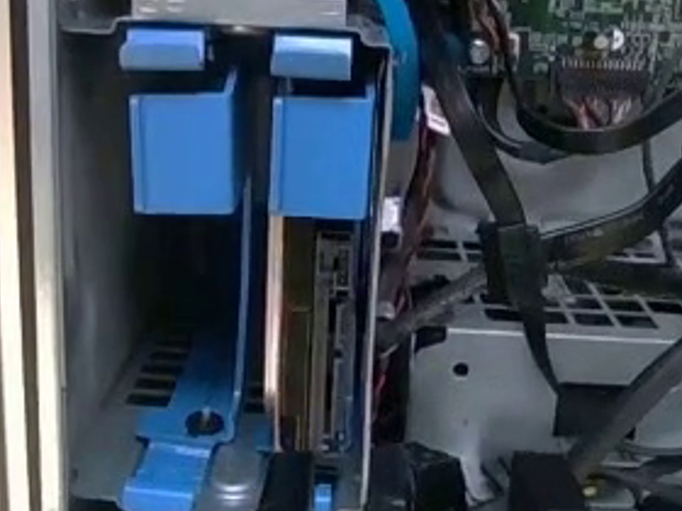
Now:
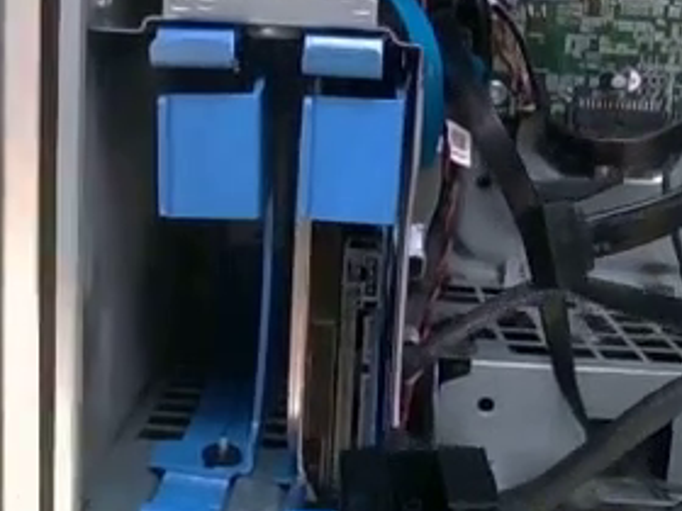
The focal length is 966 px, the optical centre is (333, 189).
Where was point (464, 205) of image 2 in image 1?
[444, 166]
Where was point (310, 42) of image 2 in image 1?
[279, 42]
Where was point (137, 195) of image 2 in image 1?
[116, 174]
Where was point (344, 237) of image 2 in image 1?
[316, 230]
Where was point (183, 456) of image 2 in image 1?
[168, 424]
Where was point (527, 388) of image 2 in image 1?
[501, 353]
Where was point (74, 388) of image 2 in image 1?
[56, 375]
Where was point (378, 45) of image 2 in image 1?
[347, 45]
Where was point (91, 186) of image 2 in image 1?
[68, 179]
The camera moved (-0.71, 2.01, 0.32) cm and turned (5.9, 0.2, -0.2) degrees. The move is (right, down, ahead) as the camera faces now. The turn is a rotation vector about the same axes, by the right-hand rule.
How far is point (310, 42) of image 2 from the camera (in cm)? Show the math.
Match in image 1: (279, 42)
Lens distortion: small
Corrected for the turn = (279, 42) rotated by (-5.9, -0.2, 0.2) degrees = (277, 142)
Disparity in y = 142 - 42 = 100 px
Pixels from centre = 142 - 189 = -47 px
Depth = (focal length * move down - pixels from centre * move ahead) / disparity = (966 * 2.01 - (-47) * 0.32) / 100 = (1941.66 - (-15.04)) / 100 = 1956.7 / 100 = 19.6 cm
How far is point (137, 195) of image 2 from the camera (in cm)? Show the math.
Match in image 1: (116, 174)
Lens distortion: small
Corrected for the turn = (116, 174) rotated by (-5.9, -0.2, 0.2) degrees = (112, 273)
Disparity in y = 273 - 195 = 78 px
Pixels from centre = 273 - 189 = 84 px
Depth = (focal length * move down - pixels from centre * move ahead) / disparity = (966 * 2.01 - 84 * 0.32) / 78 = (1941.66 - 26.88) / 78 = 1914.78 / 78 = 24.5 cm
